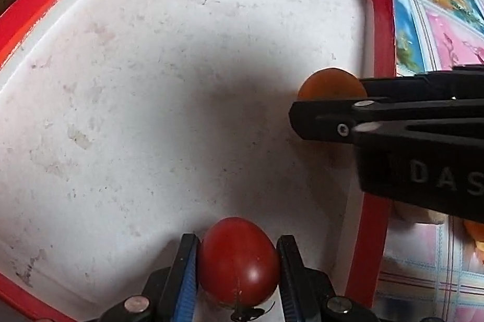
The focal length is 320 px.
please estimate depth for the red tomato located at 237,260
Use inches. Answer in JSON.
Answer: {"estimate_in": 4.0}
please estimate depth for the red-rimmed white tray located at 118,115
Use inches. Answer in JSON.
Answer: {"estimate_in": 5.5}
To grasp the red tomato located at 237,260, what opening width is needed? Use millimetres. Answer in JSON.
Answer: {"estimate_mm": 28}
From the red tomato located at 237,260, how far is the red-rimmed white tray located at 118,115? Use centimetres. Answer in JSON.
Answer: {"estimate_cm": 8.7}
